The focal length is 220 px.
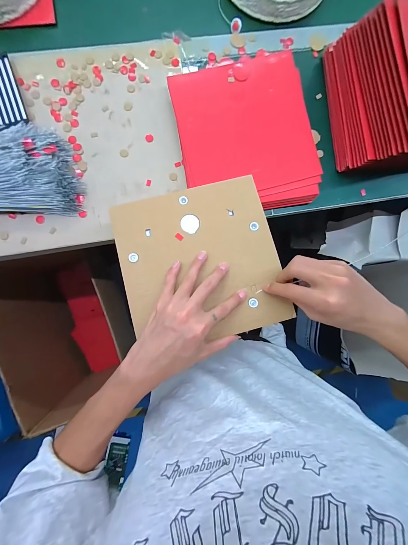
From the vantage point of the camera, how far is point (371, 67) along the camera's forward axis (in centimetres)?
35.1

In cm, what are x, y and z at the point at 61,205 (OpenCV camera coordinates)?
(-22.7, -10.7, 35.4)

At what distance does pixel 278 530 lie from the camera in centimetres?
14.2

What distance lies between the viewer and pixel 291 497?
0.159 meters

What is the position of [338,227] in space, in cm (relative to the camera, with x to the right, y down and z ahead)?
(36.4, -12.1, 59.9)

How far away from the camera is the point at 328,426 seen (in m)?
0.218

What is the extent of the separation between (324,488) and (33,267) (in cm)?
102.1

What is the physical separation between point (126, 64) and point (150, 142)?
0.462 feet

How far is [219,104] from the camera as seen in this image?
0.382 m

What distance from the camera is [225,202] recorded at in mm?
330

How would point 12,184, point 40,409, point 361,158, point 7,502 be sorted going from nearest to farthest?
point 7,502
point 12,184
point 361,158
point 40,409

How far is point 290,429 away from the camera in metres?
0.215

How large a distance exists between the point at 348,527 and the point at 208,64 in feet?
2.009

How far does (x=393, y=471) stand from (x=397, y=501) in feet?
0.079

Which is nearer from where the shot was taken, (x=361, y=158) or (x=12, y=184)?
(x=12, y=184)

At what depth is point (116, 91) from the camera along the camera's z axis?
39.4cm

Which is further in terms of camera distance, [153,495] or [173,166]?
[173,166]

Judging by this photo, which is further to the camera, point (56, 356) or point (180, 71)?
point (56, 356)

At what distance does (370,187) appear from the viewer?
438 mm

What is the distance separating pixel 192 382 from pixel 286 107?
1.570ft

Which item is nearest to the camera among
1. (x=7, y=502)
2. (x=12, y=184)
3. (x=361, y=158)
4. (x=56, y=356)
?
(x=7, y=502)

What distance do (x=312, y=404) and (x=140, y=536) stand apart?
0.196 meters

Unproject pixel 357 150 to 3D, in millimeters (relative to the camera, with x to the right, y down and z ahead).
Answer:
(265, -210, 382)
